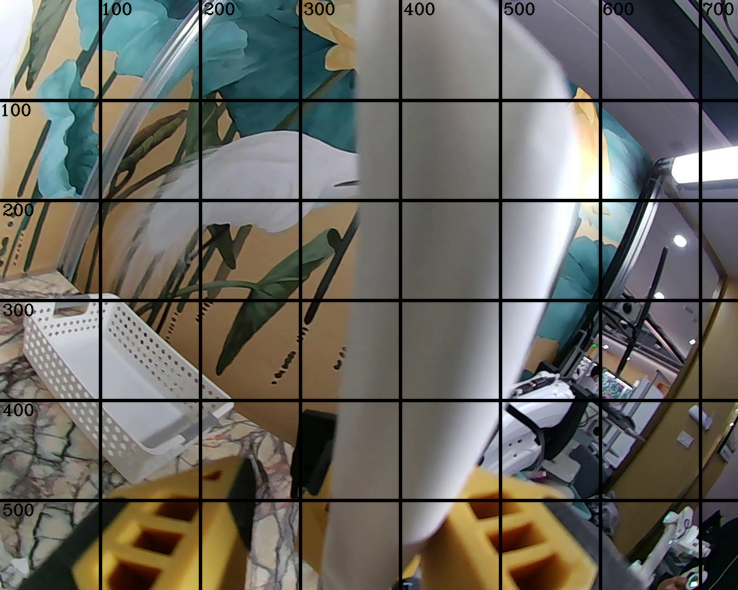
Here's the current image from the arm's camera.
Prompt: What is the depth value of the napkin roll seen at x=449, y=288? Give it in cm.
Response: 5 centimeters

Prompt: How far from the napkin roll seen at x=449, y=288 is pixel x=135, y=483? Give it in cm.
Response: 49 centimeters

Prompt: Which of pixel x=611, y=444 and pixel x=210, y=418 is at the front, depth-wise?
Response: Pixel x=210, y=418

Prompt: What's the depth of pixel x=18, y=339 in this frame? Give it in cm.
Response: 43 centimeters

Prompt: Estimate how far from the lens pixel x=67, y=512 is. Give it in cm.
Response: 27 centimeters

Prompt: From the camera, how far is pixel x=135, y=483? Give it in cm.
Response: 38 centimeters

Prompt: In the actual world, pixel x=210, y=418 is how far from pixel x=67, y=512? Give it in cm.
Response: 25 centimeters

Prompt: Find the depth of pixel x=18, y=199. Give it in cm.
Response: 48 centimeters

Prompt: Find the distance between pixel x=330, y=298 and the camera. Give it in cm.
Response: 70 centimeters

